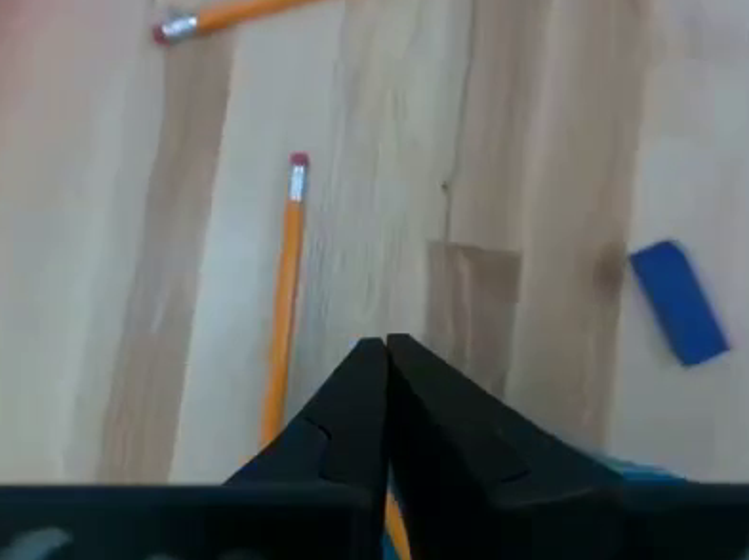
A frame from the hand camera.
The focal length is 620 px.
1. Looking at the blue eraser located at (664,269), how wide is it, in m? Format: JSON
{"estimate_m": 0.021}
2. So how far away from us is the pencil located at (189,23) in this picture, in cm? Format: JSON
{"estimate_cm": 25.8}
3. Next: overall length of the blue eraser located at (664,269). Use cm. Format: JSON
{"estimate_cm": 5.0}
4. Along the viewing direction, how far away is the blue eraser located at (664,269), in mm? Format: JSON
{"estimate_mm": 249}
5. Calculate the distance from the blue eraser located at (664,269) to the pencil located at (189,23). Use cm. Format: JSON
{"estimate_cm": 22.0}
